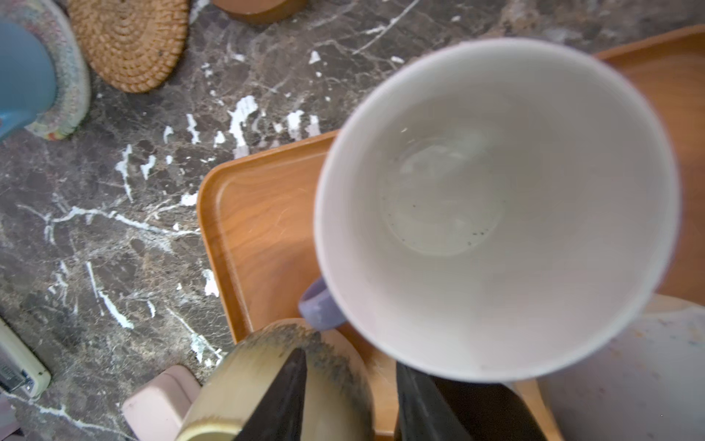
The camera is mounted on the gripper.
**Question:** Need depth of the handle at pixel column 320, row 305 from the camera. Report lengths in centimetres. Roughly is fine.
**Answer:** 10

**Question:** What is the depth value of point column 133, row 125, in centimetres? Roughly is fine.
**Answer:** 20

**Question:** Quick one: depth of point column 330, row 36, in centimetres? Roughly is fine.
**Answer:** 15

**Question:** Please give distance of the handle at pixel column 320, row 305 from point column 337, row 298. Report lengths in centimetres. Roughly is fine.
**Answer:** 3

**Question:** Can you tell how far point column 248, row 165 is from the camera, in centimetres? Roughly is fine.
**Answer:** 17

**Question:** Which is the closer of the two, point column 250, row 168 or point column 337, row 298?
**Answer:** point column 337, row 298

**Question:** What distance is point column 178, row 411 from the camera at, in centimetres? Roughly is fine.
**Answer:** 21

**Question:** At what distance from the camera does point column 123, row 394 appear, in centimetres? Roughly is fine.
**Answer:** 28

